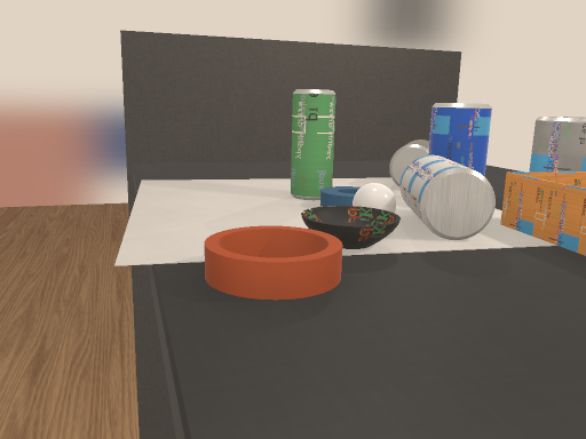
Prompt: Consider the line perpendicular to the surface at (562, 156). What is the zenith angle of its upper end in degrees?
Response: 90

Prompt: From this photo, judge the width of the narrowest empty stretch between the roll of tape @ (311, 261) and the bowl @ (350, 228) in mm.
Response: 19

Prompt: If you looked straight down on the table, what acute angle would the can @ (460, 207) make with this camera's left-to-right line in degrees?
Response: 88

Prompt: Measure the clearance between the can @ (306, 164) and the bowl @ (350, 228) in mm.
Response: 155

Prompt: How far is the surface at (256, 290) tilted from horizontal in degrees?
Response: 90

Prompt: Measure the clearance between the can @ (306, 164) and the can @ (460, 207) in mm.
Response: 103

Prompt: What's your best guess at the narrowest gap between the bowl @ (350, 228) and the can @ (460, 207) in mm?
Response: 25

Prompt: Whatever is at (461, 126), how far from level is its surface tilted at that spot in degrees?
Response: 90

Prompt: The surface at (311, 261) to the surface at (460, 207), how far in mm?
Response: 198

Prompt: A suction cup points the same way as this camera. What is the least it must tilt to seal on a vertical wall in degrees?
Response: 13

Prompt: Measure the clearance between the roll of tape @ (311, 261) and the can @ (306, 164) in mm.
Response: 240

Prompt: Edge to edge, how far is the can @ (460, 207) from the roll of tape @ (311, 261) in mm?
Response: 120

